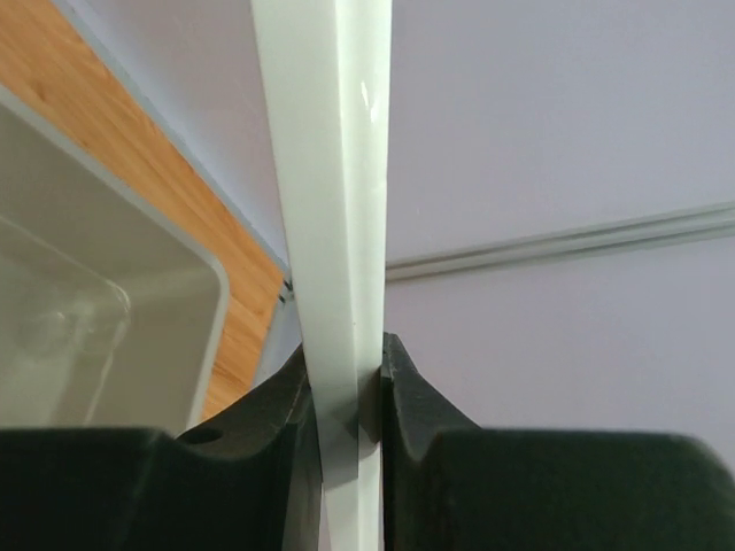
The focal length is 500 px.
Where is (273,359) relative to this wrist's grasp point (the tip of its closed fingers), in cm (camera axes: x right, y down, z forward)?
(-13.6, 10.7, 59.2)

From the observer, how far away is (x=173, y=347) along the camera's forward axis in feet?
1.400

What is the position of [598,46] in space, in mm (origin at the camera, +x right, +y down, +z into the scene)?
(229, -227, 480)

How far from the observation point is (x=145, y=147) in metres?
0.557

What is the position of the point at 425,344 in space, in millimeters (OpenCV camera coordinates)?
(80, 95, 676)

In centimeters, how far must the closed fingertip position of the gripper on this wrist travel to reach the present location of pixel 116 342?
37.5

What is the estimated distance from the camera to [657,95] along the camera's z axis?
51.1 centimetres

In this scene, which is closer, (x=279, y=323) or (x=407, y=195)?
(x=407, y=195)

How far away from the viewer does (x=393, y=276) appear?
0.756 meters

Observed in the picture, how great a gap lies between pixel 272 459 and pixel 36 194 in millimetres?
366

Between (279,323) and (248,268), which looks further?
(279,323)

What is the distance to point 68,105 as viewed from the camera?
1.565 ft

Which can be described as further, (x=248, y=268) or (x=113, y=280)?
(x=248, y=268)

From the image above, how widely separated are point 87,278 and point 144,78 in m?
0.261

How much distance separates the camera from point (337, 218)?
77 millimetres

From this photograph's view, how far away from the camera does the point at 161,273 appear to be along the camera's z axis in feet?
1.425

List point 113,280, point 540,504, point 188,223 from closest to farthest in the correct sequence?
point 540,504, point 113,280, point 188,223

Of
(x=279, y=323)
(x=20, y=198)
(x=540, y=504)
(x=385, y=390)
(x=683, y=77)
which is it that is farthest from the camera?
(x=279, y=323)

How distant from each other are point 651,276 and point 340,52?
0.642 m

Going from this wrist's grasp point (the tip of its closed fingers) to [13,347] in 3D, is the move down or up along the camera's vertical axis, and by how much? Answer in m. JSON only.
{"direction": "down", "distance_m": 0.039}

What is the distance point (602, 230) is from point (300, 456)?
658mm

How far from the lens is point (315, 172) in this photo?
7.3 cm

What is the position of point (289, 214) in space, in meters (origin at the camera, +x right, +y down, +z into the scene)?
(-0.012, -0.010, 0.077)

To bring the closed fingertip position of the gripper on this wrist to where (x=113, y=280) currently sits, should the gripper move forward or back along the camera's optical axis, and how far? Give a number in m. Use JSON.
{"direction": "forward", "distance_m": 0.294}

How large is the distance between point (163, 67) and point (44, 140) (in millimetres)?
295

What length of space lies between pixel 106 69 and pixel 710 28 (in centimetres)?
60.4

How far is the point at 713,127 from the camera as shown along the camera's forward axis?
0.529 metres
